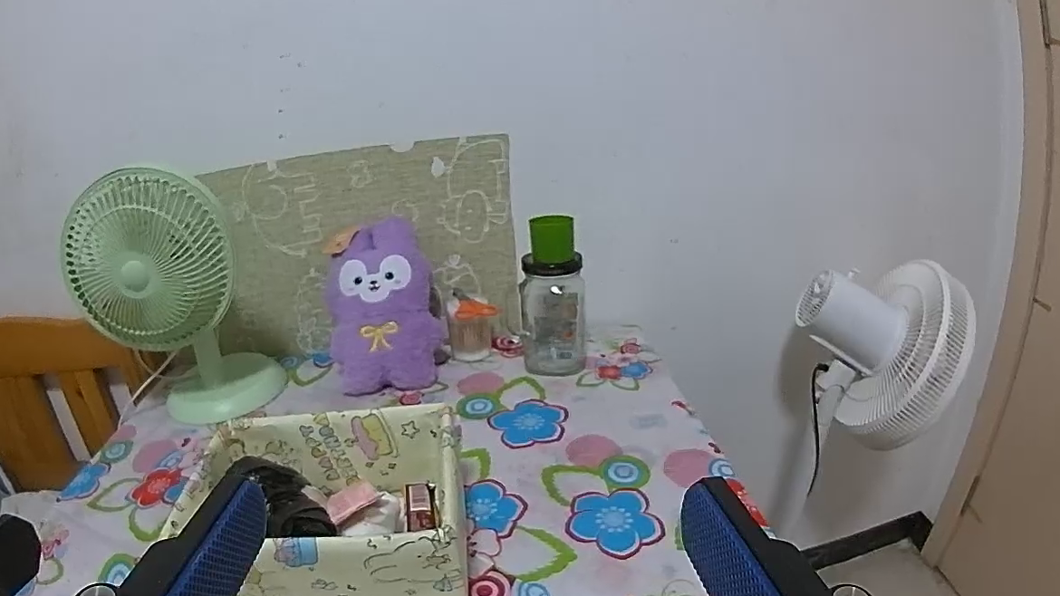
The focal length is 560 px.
Prompt: After mirroring the image top-to-bottom, is the green desk fan at pixel (147, 254) on the left or right side?
Response: Left

Prompt: Drag the green desk fan at pixel (147, 254) horizontally toward the nearest side edge of the frame. Which of its sides is at the back, left or right?
Response: Right

